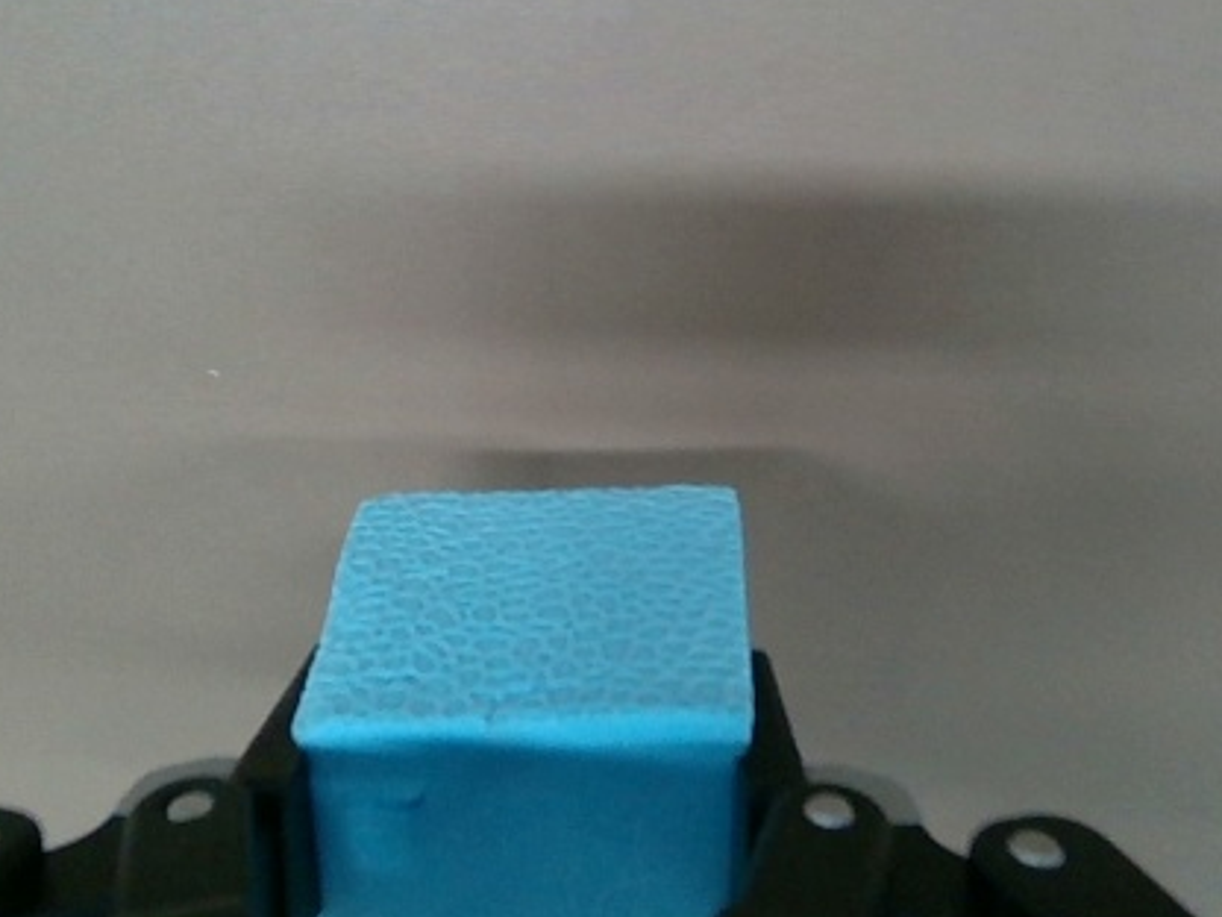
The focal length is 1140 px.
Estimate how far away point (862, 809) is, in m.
0.115
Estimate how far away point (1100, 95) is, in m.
0.211
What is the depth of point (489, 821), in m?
0.130
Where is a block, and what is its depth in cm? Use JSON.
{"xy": [527, 715], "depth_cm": 13.0}
